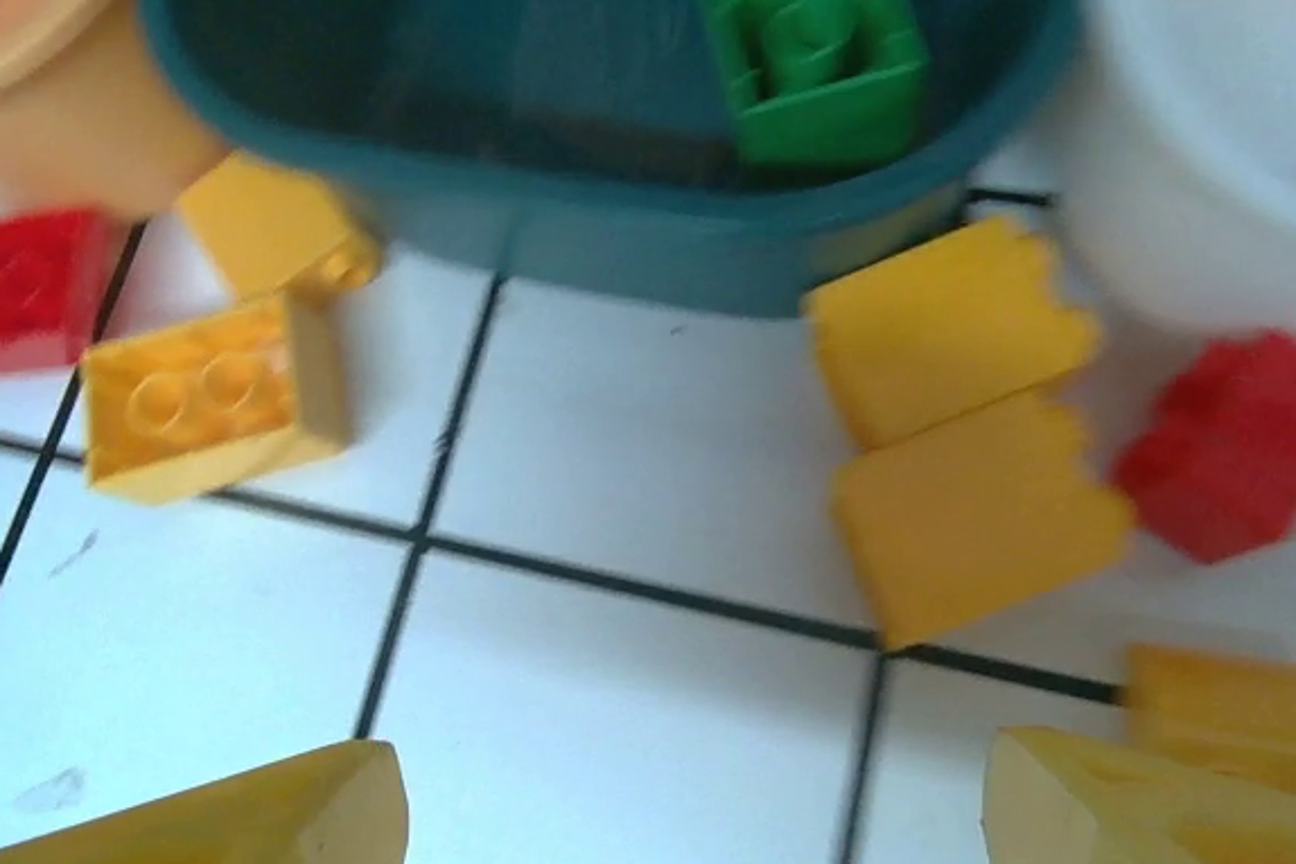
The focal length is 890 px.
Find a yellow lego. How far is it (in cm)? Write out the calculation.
Position in the image: (949, 328)
Opposite edges: (919, 248), (983, 405)
Span in pixels = √((983 − 919)² + (405 − 248)²) = 170 px
Actual span ≈ 3.1 cm
Distance from the camera = focal length × actual span ÷ span in pixels = 890 × 3.1 ÷ 170 = 16.2 cm
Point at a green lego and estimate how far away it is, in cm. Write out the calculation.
Position in the image: (818, 46)
Opposite edges: (724, 88), (918, 33)
Span in pixels = √((918 − 724)² + (88 − 33)²) = 202 px
Actual span ≈ 3.5 cm
Distance from the camera = focal length × actual span ÷ span in pixels = 890 × 3.5 ÷ 202 = 15.4 cm
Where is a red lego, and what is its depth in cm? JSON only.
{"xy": [1245, 436], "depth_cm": 14.4}
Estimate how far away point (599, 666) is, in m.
0.180
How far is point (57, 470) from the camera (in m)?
0.211
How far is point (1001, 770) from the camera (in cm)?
8.9
